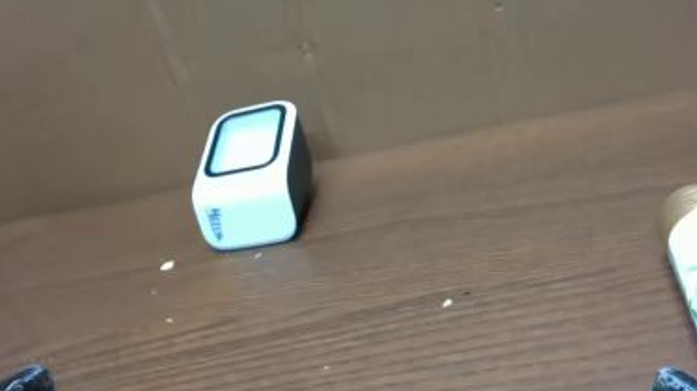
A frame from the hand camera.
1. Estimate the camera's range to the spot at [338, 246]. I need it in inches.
Around 19.6 in.
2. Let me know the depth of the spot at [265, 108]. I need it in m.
Approximately 0.574 m.
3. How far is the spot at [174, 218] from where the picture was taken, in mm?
636 mm.
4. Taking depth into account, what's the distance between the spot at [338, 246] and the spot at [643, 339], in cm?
Estimated: 24.3 cm.
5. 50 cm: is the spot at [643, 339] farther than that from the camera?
no
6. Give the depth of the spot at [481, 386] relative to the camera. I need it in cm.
Depth: 32.8 cm.
